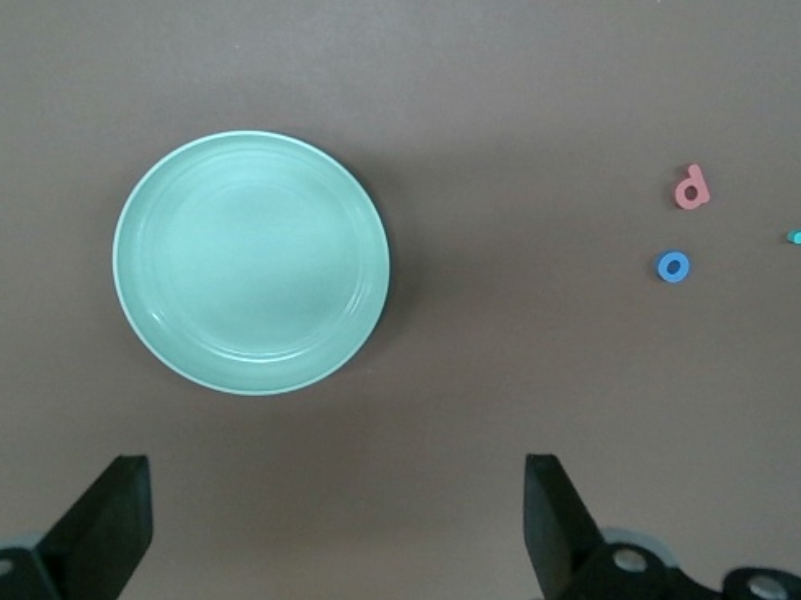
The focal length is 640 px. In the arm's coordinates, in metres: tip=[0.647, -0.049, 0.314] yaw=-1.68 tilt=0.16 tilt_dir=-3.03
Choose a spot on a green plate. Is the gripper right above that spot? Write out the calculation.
Green plate: at (252, 247)
Going straight down, the gripper lands at: (349, 210)
Offset right in the picture ~ -0.073 m
Offset up in the picture ~ -0.027 m
Picture right, in the arm's axes = (cos(yaw), sin(yaw)) = (cos(-1.68), sin(-1.68)) = (-0.109, -0.994)
Picture up, in the arm's axes = (-sin(yaw), cos(yaw)) = (0.994, -0.109)
Move = offset right * picture right + offset up * picture up = -0.073 * (-0.109, -0.994) + (-0.027) * (0.994, -0.109) = (-0.019, 0.076) m
Target = tip + move = (0.647, -0.049) + (-0.019, 0.076) = (0.628, 0.027) m
Distance to move = sqrt((-0.019)**2 + 0.076**2) = 0.078 m
Lined up (within 0.02 m)? 0.078 >= 0.02, so no
